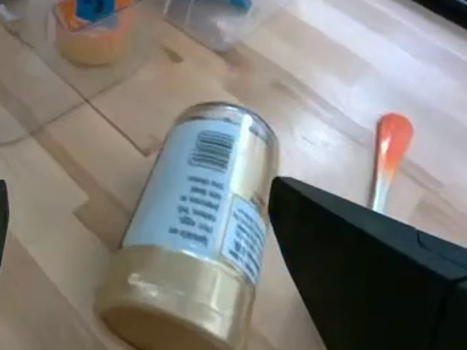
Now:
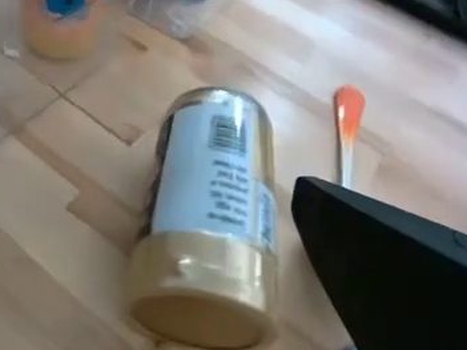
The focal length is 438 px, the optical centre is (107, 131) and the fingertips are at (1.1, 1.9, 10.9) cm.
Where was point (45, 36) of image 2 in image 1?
[74, 42]
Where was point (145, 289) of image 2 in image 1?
[111, 300]
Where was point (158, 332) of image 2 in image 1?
[137, 345]
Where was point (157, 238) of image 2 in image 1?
[125, 251]
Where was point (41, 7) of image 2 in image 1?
[71, 13]
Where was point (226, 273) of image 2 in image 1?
[180, 290]
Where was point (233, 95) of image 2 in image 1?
[241, 112]
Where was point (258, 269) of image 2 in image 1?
[217, 288]
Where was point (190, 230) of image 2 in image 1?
[151, 244]
